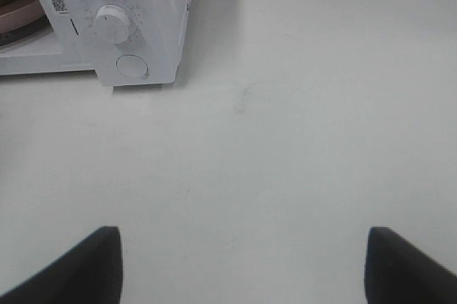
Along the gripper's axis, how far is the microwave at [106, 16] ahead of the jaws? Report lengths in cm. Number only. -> 35.3
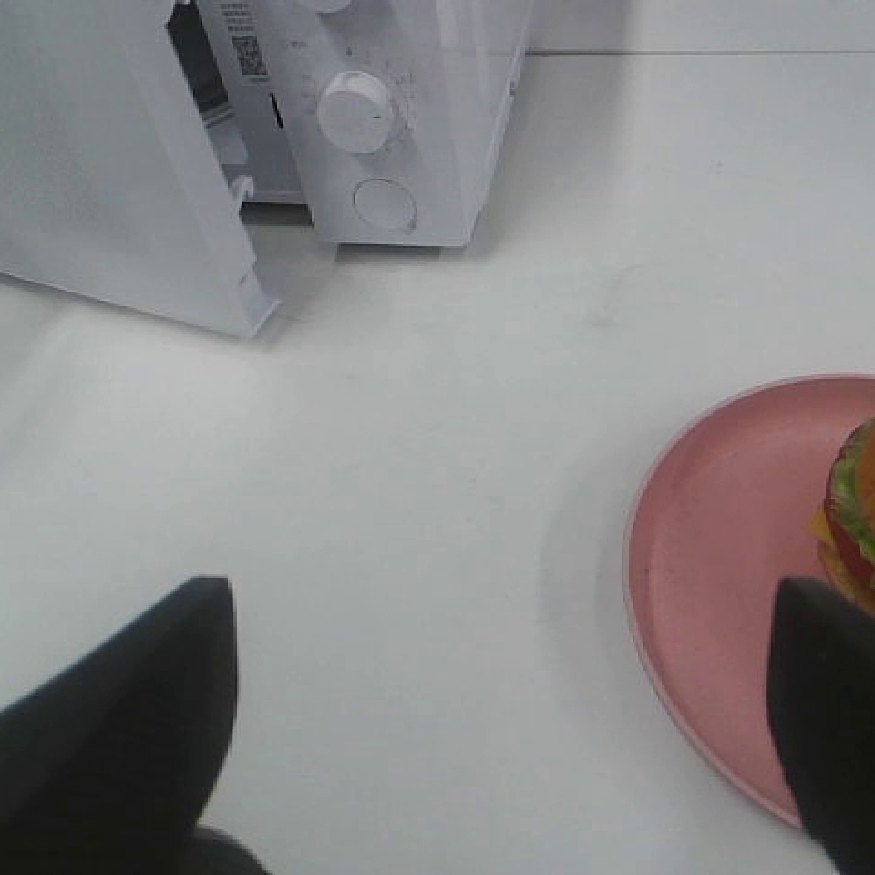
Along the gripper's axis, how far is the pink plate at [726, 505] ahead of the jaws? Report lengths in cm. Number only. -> 25.4
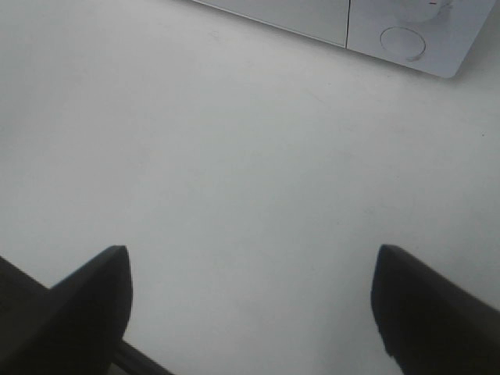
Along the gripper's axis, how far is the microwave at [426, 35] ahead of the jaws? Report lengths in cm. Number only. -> 21.1
